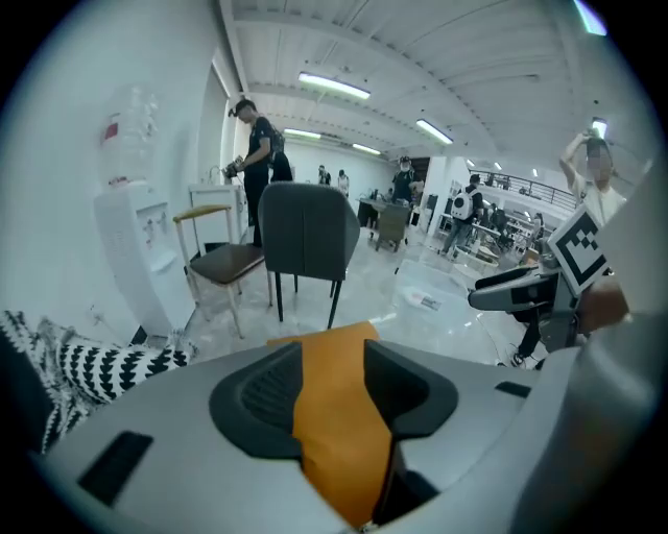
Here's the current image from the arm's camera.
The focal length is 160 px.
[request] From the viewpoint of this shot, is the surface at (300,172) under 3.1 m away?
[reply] No.
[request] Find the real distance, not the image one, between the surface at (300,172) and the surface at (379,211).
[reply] 4.31 m.
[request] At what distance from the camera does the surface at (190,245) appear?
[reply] 1.36 m.
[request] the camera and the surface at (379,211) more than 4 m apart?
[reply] No.
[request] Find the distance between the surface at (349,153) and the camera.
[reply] 5.30 m.
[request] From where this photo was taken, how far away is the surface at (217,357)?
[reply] 0.68 m.
